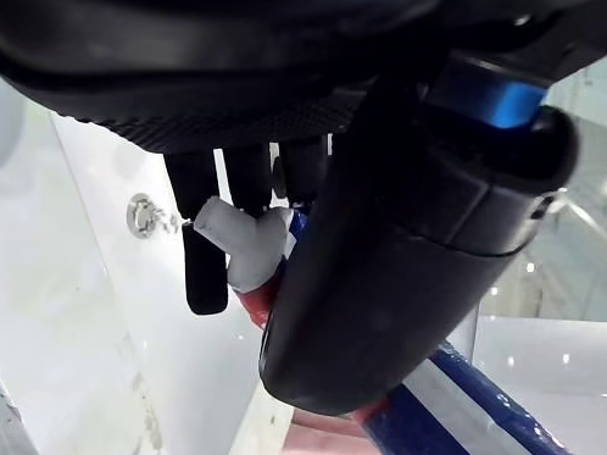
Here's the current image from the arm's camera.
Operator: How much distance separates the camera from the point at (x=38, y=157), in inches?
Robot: 8.2in
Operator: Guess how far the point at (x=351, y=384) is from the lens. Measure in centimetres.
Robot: 7.4cm
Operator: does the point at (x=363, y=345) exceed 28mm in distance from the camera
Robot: Yes
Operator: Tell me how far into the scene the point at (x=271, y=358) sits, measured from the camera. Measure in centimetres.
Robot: 8.2cm
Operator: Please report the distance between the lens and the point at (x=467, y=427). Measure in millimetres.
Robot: 89mm
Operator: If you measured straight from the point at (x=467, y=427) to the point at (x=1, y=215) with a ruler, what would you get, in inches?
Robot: 8.7in
